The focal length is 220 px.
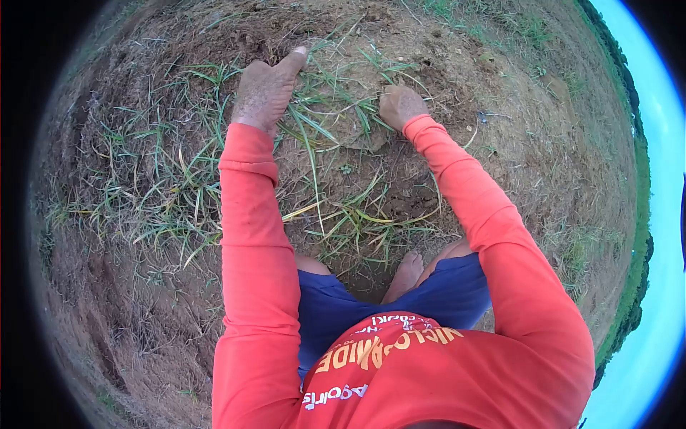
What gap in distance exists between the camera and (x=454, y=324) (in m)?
0.45

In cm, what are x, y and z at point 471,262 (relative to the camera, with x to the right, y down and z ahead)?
(22.2, 8.5, 40.7)

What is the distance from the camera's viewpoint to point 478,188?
306mm

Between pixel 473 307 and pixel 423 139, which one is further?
pixel 473 307

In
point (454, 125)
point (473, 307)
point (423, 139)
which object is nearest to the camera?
point (423, 139)

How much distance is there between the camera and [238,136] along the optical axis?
183 millimetres

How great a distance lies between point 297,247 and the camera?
2.016ft

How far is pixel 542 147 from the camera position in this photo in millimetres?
615

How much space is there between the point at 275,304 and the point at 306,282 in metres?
0.09

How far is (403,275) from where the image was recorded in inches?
26.93

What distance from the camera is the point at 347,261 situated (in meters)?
0.67

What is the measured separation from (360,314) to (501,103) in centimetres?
75.9

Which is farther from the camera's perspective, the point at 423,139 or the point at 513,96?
the point at 513,96

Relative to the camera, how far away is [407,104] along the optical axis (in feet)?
1.22

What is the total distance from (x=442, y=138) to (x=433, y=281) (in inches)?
11.41

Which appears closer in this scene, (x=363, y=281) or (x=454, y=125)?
(x=454, y=125)

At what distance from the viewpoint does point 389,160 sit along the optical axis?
54.9 cm

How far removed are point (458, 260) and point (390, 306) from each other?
0.18 metres

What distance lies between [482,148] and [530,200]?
1.213 feet

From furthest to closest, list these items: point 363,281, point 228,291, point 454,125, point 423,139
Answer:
point 363,281, point 454,125, point 423,139, point 228,291

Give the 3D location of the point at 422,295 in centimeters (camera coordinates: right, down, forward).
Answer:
(12.8, 16.3, 44.9)

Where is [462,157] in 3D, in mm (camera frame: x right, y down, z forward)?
(168, -108, 334)

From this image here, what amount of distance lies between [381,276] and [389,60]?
64.1 cm
